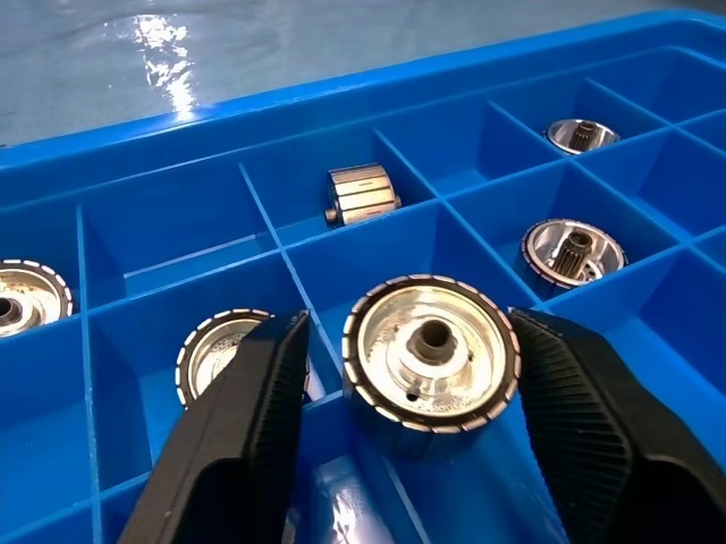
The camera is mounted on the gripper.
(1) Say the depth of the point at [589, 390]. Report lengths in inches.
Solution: The point at [589, 390] sits about 2.8 inches away.
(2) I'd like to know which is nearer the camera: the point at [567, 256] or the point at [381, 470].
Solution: The point at [381, 470] is closer to the camera.
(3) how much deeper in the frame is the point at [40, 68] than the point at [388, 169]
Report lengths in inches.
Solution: I'd say 5.9 inches.
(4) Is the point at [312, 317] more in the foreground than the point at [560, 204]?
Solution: yes
